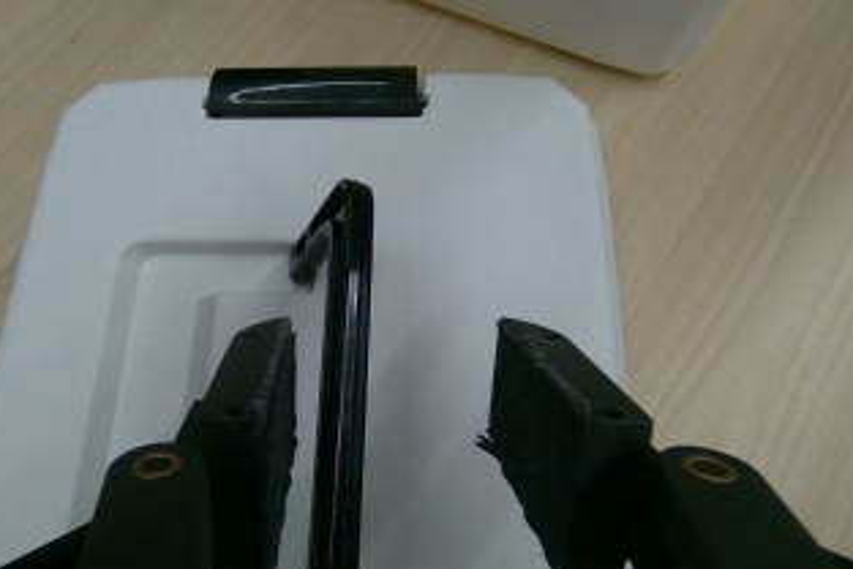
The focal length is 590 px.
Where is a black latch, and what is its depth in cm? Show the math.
Pixel: (312, 91)
Endpoints: (208, 94), (423, 90)
Size in pixels = √((423 − 208)² + (94 − 90)²) = 215 px
True size ≈ 6.8 cm
Depth = focal length × true size ÷ size in pixels = 590 × 6.8 ÷ 215 = 18.7 cm
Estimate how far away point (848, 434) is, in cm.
17.0
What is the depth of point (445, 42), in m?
0.225
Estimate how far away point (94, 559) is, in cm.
5.7
